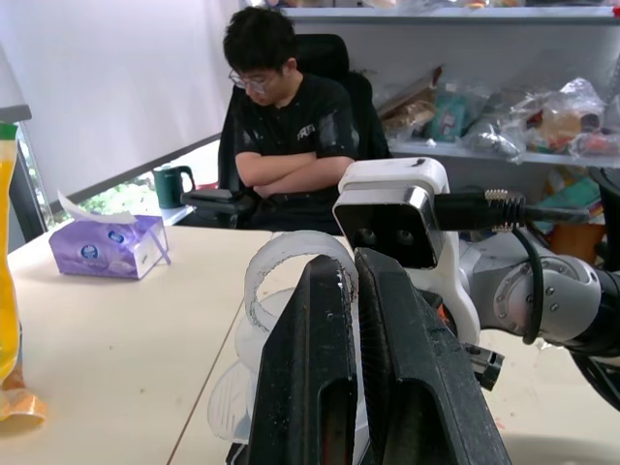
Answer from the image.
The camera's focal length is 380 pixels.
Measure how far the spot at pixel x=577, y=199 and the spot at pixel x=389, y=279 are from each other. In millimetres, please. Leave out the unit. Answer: 1517
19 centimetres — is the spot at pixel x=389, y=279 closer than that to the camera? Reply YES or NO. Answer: YES
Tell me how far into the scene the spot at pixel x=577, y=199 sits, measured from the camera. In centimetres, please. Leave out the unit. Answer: 128.8
